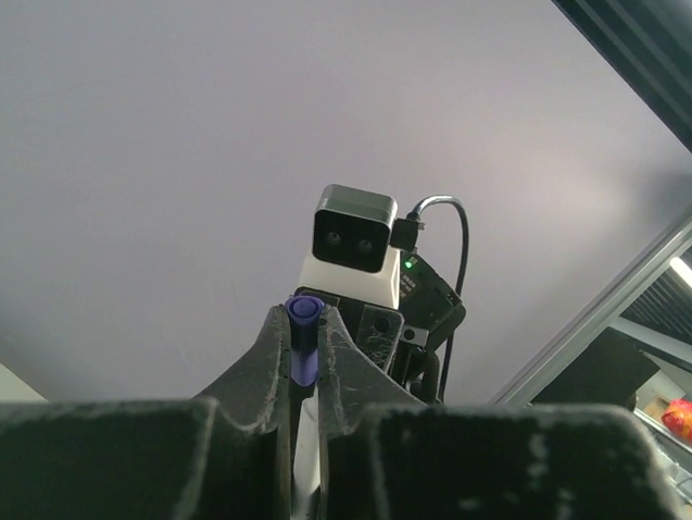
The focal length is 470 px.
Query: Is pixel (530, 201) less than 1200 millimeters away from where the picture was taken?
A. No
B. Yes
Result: B.
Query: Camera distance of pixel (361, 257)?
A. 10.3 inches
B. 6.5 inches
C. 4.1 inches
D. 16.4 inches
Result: A.
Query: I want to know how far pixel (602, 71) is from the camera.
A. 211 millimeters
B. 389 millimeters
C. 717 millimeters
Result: C.
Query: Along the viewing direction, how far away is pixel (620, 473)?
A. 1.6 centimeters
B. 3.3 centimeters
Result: B.
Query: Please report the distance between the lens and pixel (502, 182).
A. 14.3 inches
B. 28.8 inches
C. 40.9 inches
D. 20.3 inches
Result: B.
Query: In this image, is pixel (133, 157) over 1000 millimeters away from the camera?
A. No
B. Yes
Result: A.
